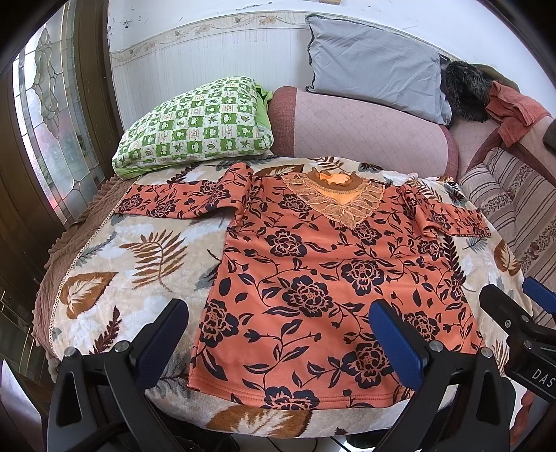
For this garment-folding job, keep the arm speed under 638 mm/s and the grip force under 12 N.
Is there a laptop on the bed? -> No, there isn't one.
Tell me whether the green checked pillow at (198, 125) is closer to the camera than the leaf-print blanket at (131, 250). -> No
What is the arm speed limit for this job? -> The arm speed must stay under 638 mm/s.
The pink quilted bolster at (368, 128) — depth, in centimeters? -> 61.8 centimetres
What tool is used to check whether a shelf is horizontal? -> A spirit level
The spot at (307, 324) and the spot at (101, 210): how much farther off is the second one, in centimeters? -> 19.2 centimetres
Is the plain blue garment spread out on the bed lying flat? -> The garment is lying flat, but it is reddish-orange with a dark floral print, not plain blue.
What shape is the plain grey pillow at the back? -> Roughly rectangular
